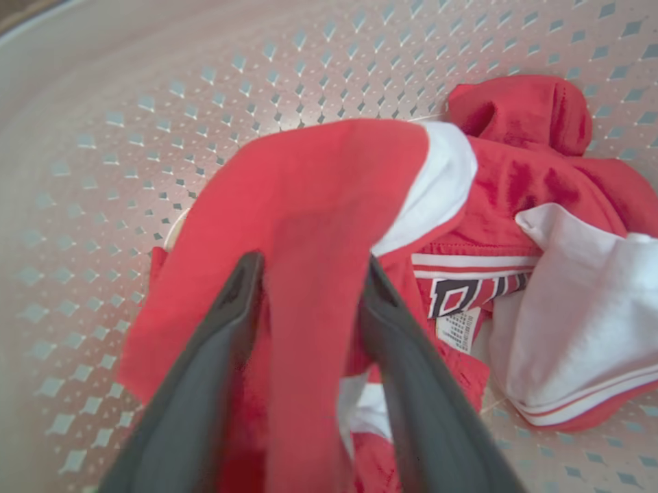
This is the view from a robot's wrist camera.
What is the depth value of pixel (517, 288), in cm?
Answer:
Around 18.1 centimetres.
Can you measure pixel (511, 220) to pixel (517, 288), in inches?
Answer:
Around 1.6 inches.
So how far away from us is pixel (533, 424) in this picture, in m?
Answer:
Around 0.179 metres.
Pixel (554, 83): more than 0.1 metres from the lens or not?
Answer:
Yep.
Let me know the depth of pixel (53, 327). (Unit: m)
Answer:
Around 0.119 metres.
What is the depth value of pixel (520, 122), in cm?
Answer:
Around 17.5 centimetres.
